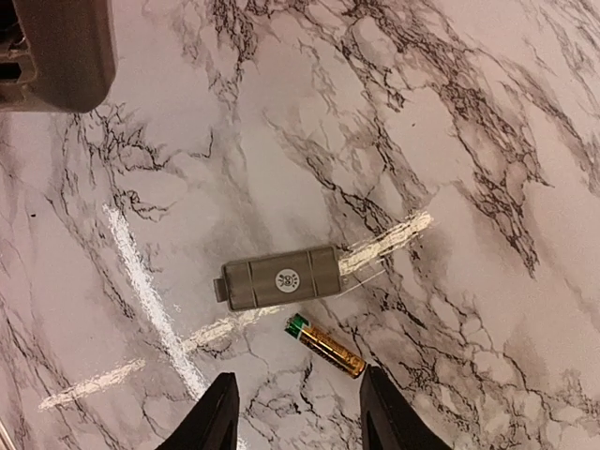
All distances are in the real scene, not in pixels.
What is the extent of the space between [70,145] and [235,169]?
11.4 cm

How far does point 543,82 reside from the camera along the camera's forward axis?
0.530ft

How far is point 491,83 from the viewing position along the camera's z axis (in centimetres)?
16.2

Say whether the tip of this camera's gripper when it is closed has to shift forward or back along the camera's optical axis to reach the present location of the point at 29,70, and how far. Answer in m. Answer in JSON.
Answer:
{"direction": "back", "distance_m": 0.047}

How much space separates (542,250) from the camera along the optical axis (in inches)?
5.85

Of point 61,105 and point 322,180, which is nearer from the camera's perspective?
point 61,105

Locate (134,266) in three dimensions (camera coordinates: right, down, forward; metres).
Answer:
(-0.084, 0.023, 0.157)

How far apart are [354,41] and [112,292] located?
19.8 cm

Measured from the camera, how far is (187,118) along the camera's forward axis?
0.166m

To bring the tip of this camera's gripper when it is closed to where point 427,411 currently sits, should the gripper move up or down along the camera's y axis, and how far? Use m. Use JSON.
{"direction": "down", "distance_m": 0.049}

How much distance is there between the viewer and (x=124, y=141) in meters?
0.166

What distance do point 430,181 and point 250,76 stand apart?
11.3 cm

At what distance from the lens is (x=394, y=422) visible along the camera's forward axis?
0.064 m

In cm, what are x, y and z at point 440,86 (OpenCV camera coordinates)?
(8.5, -7.9, 16.3)

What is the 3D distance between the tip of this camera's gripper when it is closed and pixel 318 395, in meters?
0.063

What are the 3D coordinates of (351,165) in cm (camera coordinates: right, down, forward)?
(2.9, -2.9, 15.9)

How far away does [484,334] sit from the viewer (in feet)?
0.476

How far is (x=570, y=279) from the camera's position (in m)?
0.145

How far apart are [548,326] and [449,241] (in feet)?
0.293

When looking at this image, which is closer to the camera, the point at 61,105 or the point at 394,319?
the point at 61,105

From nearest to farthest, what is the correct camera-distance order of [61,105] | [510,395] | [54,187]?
[61,105] < [510,395] < [54,187]

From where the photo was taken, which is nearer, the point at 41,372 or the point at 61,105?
the point at 61,105

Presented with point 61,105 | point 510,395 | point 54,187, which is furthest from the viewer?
point 54,187

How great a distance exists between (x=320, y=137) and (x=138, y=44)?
0.139m

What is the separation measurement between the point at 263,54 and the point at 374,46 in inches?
2.57

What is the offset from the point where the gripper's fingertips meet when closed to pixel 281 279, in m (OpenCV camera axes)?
(-0.007, -0.024, 0.058)

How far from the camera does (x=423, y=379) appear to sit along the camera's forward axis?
14.4cm
